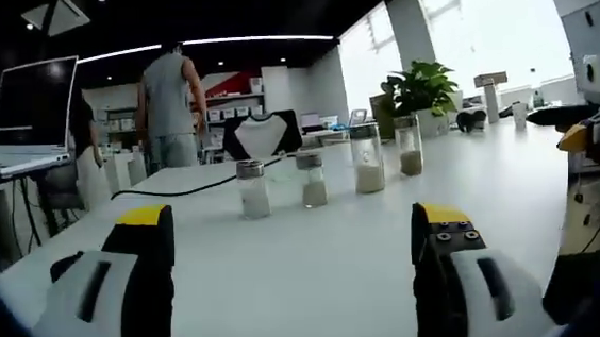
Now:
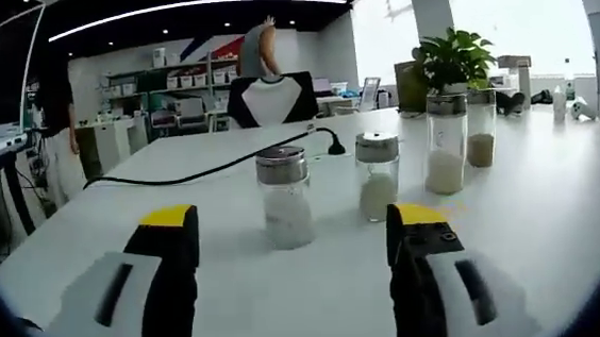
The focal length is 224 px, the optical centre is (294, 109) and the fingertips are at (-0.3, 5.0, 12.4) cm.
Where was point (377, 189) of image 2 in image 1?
[314, 189]
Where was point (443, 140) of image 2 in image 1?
[369, 157]
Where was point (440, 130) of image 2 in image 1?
[366, 150]
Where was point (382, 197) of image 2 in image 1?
[318, 194]
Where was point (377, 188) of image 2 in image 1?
[314, 189]
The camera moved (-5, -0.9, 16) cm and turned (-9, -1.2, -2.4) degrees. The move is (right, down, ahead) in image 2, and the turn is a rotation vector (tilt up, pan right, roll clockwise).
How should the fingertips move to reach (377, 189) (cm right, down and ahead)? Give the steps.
Match in image 1: (314, 189)
Lens distortion: too large to triangulate
Estimated depth ≈ 19.8 cm
Right of the camera ≈ 8.1 cm
Down from the camera ≈ 7.9 cm
From the fingertips = (right, down, depth) − fingertips = (8.1, 7.9, 19.8) − (-0.3, 5.0, 12.4) = (8.4, 2.9, 7.4) cm
If I closed now, would that point be between the fingertips? no
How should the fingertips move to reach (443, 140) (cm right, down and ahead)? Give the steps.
Match in image 1: (369, 157)
Lens distortion: too large to triangulate
Estimated depth ≈ 21.5 cm
Right of the camera ≈ 17.1 cm
Down from the camera ≈ 3.6 cm
From the fingertips = (right, down, depth) − fingertips = (17.1, 3.6, 21.5) − (-0.3, 5.0, 12.4) = (17.4, -1.4, 9.1) cm
If I closed now, would that point be between the fingertips? no
